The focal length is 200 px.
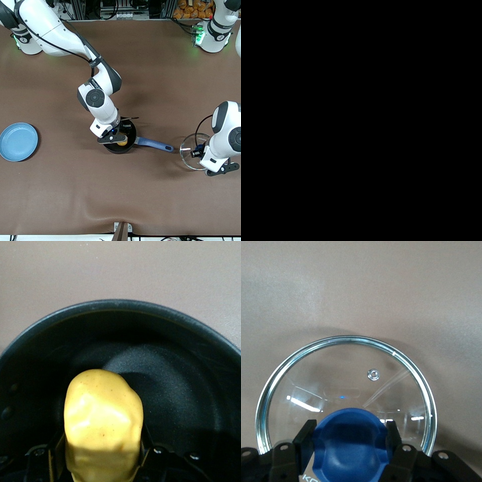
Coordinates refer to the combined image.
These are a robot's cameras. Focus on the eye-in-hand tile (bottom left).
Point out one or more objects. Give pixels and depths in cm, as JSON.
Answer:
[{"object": "potato", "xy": [103, 425], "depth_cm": 12.5}]

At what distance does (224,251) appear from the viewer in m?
0.162

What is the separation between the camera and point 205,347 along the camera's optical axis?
0.100 meters

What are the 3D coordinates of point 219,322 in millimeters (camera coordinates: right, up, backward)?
(82, 32, -162)

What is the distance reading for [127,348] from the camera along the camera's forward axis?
0.580 ft

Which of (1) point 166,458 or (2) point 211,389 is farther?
(2) point 211,389

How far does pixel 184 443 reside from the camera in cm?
16.8

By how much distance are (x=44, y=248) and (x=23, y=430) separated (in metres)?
0.178

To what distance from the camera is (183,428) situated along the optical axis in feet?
0.550

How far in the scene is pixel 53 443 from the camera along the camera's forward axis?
125mm

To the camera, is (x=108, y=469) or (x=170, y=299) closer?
(x=108, y=469)

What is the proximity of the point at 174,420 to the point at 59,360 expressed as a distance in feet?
0.365

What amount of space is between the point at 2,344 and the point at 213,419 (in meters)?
0.222

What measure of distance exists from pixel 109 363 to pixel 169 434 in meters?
0.082

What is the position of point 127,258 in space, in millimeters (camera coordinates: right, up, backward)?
(7, 96, -180)

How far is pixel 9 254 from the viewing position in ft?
0.682

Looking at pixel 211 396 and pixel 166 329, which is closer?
pixel 166 329

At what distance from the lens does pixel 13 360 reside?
112mm
